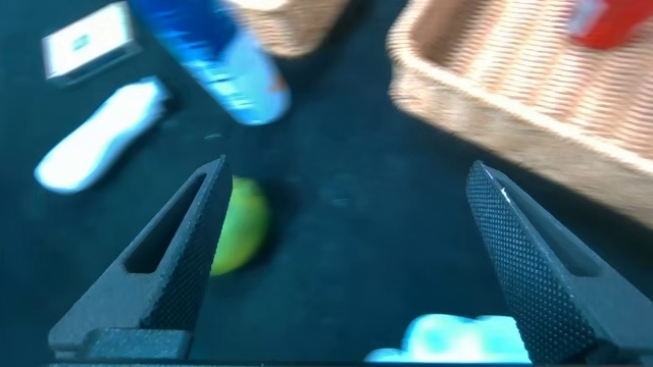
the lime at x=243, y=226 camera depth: 23.9 cm
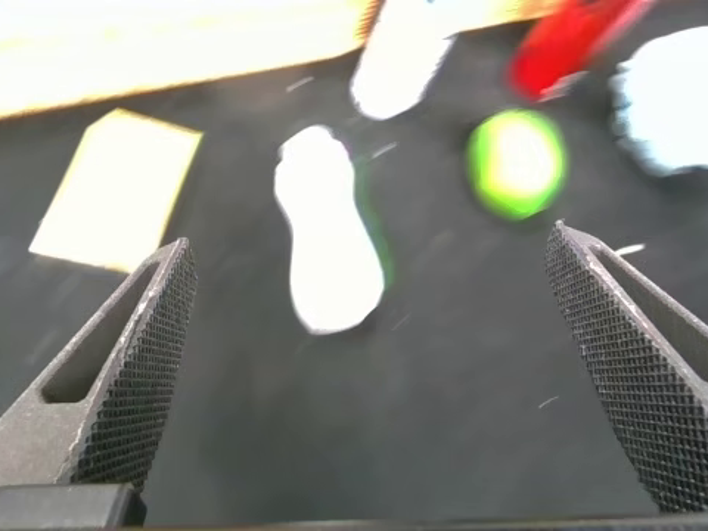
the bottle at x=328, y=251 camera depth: 30.6 cm
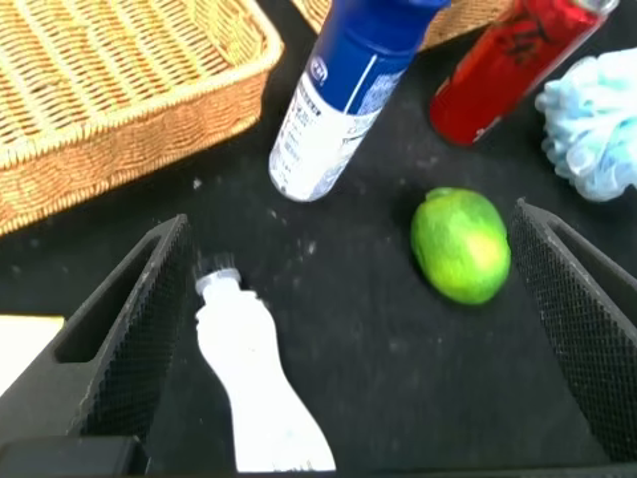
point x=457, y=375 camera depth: 29.7 cm
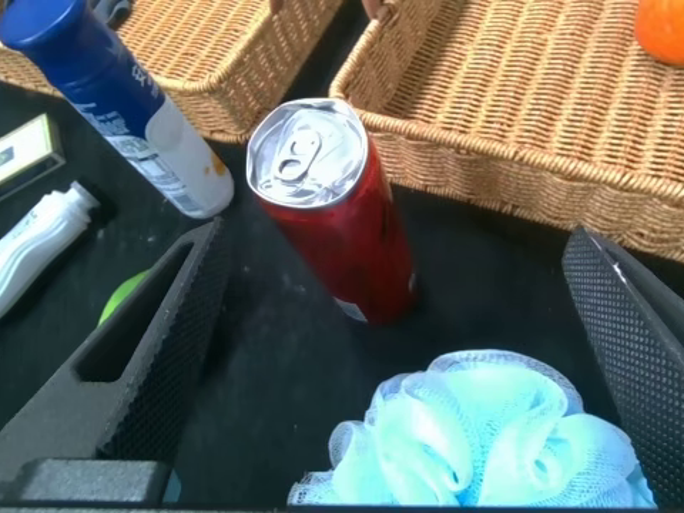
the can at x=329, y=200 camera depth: 17.9 cm
